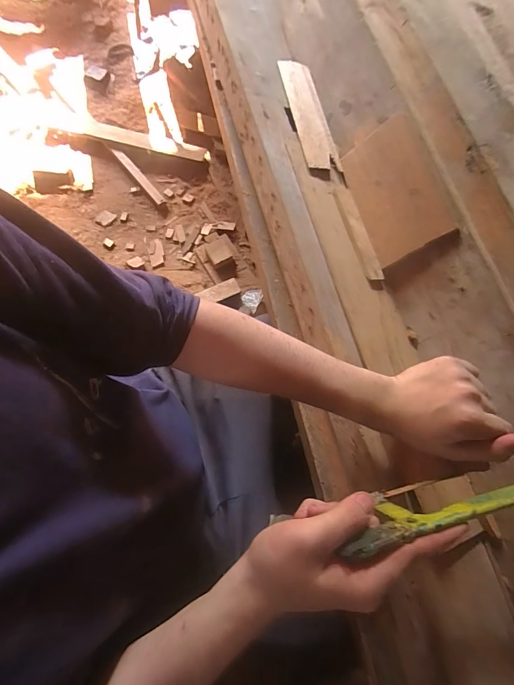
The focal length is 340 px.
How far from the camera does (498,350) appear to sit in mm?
460

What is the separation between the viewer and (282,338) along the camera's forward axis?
371 mm

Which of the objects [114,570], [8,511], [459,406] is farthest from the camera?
[459,406]

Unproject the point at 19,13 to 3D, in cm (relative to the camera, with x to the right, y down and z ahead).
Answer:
(-81.0, -108.2, 128.2)

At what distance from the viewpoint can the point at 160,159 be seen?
1019 millimetres

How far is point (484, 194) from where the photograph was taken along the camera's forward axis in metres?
0.538

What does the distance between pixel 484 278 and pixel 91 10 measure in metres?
1.555

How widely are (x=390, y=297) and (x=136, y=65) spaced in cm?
114.0

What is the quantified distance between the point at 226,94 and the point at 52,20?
1.103 m

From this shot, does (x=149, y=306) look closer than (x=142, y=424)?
Yes

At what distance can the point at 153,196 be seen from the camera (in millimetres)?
973

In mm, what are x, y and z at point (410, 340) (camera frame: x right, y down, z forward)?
(221, 6, 525)

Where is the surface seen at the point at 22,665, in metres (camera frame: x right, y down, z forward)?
(-0.132, 0.182, 0.160)

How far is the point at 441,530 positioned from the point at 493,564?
28.1 cm

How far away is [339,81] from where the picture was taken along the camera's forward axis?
659 millimetres

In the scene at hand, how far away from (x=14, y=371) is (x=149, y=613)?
283mm

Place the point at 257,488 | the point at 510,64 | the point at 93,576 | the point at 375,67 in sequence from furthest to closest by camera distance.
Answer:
the point at 510,64, the point at 375,67, the point at 257,488, the point at 93,576

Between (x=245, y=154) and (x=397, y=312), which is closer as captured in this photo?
(x=397, y=312)

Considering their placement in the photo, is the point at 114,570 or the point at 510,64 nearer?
the point at 114,570

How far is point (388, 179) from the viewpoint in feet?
1.859

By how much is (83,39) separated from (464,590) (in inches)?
68.16

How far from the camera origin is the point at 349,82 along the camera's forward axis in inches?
25.31

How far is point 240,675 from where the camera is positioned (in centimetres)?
61.3
